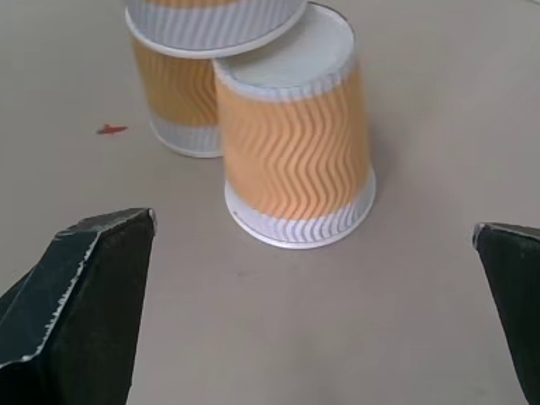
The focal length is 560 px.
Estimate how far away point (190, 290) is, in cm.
24.3
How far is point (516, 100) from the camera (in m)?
0.295
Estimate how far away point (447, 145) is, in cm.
27.9
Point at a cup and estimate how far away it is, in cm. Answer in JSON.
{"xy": [290, 96], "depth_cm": 19.9}
